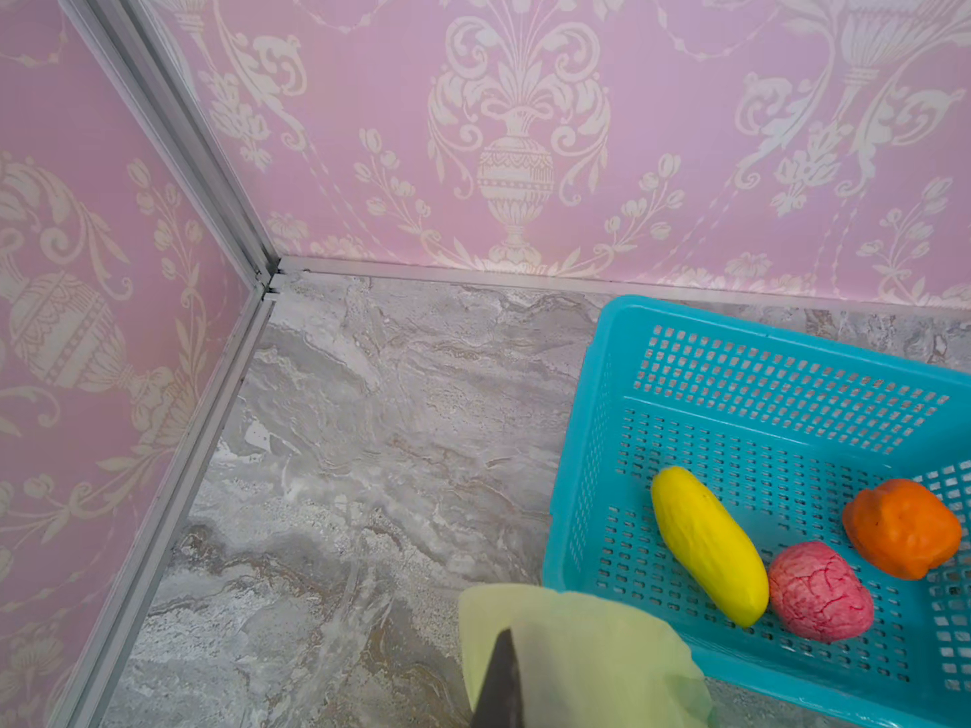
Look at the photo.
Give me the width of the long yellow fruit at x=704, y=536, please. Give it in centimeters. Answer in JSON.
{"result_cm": 5.2}

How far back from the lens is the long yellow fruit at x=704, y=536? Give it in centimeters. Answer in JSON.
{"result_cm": 35.5}

